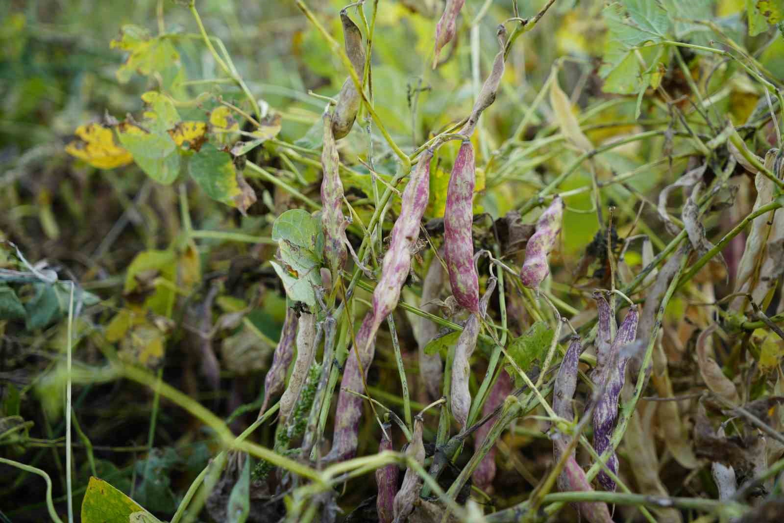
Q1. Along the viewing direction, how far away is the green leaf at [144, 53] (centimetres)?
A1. Approximately 61 centimetres.

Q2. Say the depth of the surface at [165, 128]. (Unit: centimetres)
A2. Approximately 55 centimetres.

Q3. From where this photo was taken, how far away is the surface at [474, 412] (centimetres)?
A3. Approximately 45 centimetres.

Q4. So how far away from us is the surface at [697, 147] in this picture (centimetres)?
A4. Approximately 56 centimetres.

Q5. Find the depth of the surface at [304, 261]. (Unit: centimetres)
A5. Approximately 45 centimetres.

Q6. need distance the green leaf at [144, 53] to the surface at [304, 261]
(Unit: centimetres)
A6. Approximately 28 centimetres.

